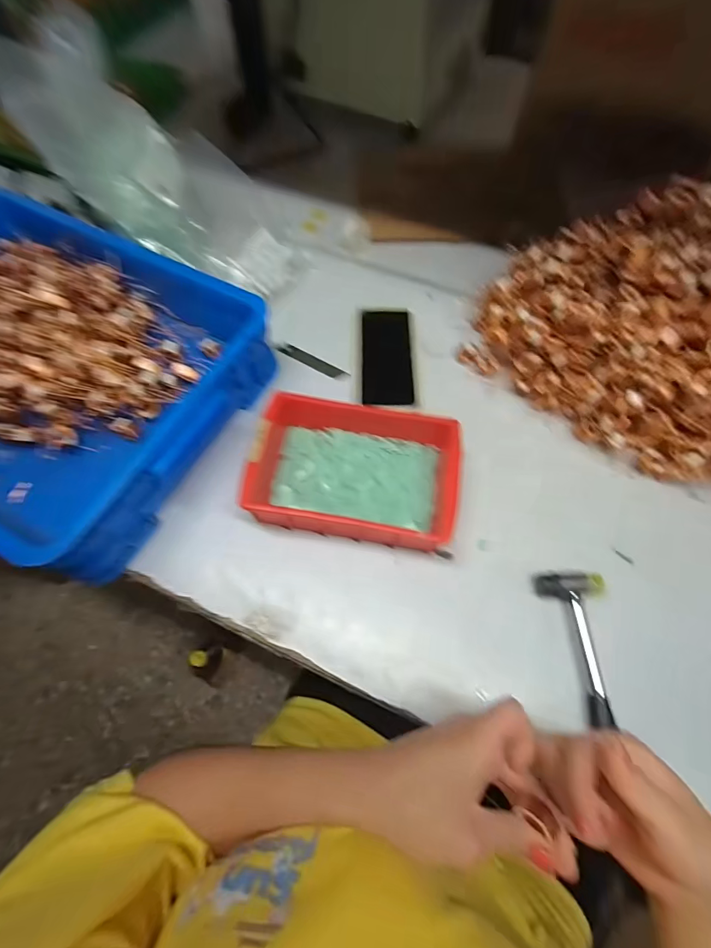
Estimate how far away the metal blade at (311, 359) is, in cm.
51.2
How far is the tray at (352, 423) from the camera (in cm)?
41.0
